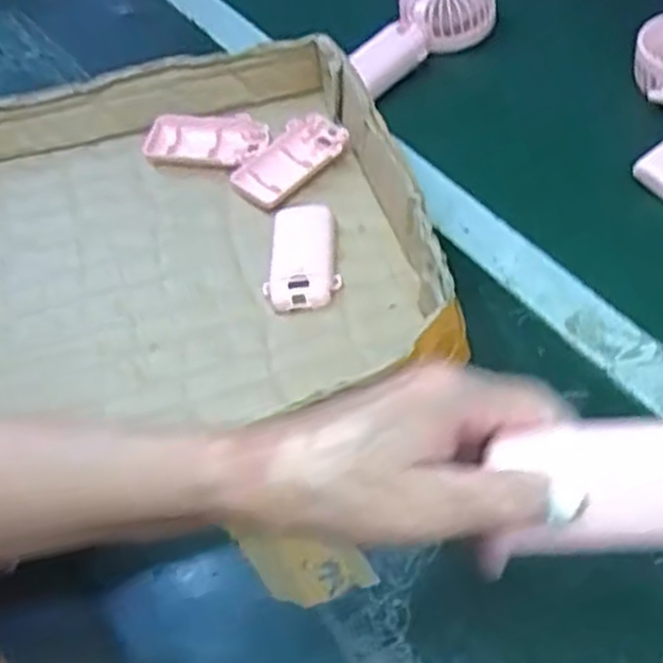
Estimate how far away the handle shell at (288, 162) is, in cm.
61.3
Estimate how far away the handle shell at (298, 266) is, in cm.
54.7
